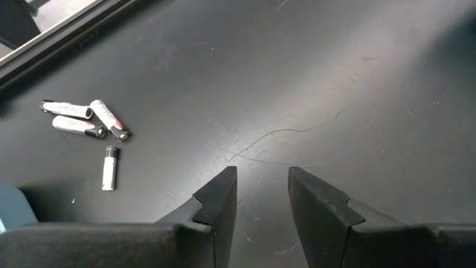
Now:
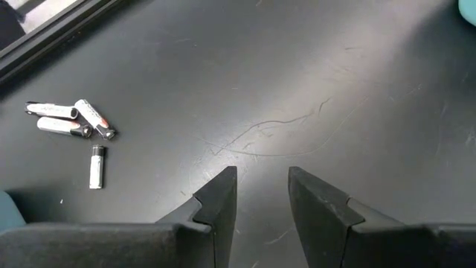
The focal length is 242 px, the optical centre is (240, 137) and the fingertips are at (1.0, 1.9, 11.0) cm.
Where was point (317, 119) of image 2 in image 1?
[333, 129]
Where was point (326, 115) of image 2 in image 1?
[341, 126]
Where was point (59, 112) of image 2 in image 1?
[74, 112]
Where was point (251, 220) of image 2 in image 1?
[262, 229]
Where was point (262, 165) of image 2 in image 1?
[275, 174]
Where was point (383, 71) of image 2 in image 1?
[401, 84]
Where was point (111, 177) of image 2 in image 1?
[124, 179]
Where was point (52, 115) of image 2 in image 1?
[67, 114]
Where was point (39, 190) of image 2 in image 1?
[52, 188]
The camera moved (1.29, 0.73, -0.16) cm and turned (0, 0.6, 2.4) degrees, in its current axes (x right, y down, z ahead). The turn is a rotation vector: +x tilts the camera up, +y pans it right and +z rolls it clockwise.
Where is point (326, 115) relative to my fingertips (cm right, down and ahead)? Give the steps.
Same point in image 1: (341, 126)
Lens distortion: small, but there's too little parallax to triangulate reliably
Depth ≈ 27.0 cm
Right of the camera = (x - centre x) × depth / focal length = (326 - 240) × 27.0 / 242 = 9.6 cm
Down from the camera = (y - centre y) × depth / focal length = (115 - 137) × 27.0 / 242 = -2.5 cm
Offset = (right, down, depth) - fingertips = (9.6, -2.5, 27.0) - (1.0, 1.9, 11.0) = (8.6, -4.4, 16.0) cm
Is that point where the fingertips would close? no
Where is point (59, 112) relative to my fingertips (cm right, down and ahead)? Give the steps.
Same point in image 1: (74, 112)
Lens distortion: small, but there's too little parallax to triangulate reliably
Depth ≈ 26.1 cm
Right of the camera ≈ -19.9 cm
Down from the camera ≈ -2.7 cm
Offset = (right, down, depth) - fingertips = (-19.9, -2.7, 26.1) - (1.0, 1.9, 11.0) = (-20.9, -4.6, 15.1) cm
Is that point where the fingertips would close? no
